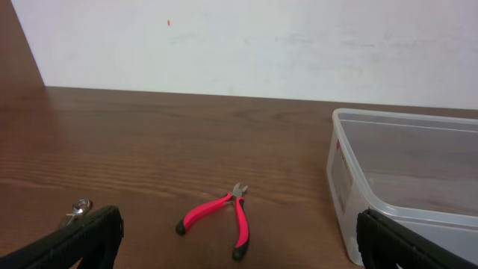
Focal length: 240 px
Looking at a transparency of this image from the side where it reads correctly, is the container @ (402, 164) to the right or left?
right

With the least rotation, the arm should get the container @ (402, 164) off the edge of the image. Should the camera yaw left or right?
left

